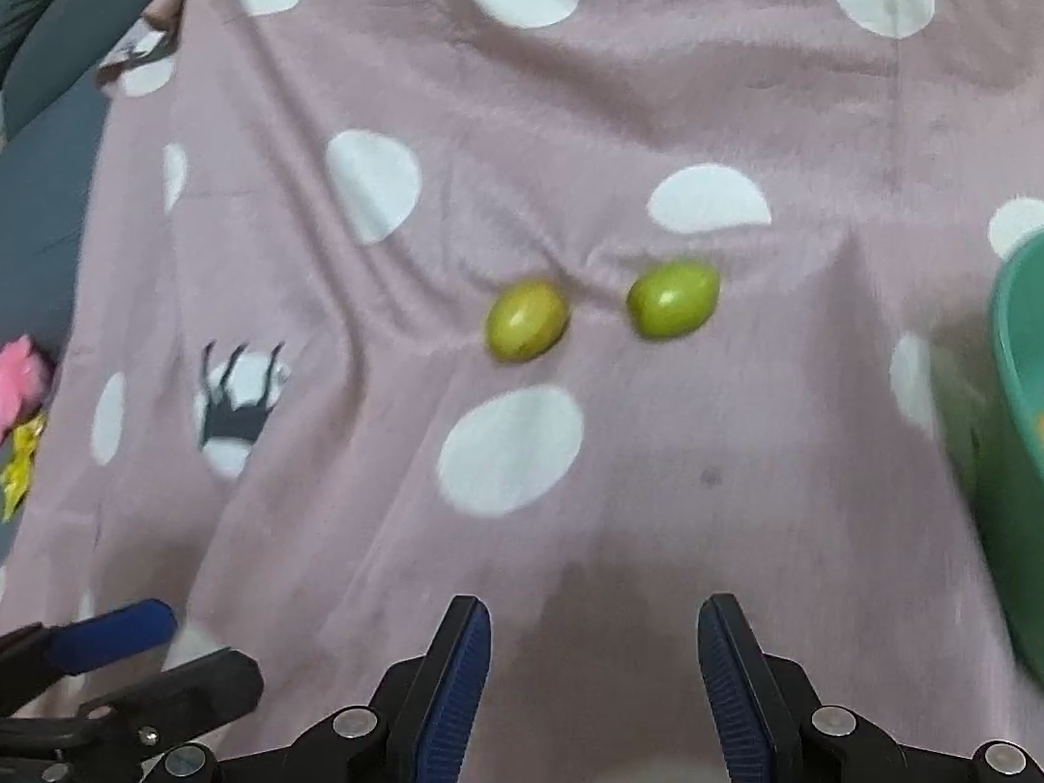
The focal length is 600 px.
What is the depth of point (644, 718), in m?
0.168
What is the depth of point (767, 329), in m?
0.261
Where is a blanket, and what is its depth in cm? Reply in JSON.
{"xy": [825, 48], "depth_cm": 25.5}
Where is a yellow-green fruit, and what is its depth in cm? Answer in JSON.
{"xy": [524, 323], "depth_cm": 27.8}
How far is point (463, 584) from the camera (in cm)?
21.9
